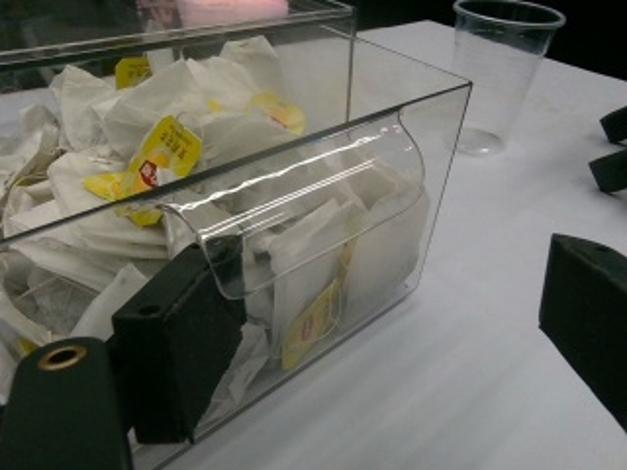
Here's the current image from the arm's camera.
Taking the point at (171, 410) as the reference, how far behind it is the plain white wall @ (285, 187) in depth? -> I can't answer that: there isn't a plain white wall in the photo.
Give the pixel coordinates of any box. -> (408, 196)
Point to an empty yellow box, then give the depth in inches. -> No empty yellow box in view, so I can't say.
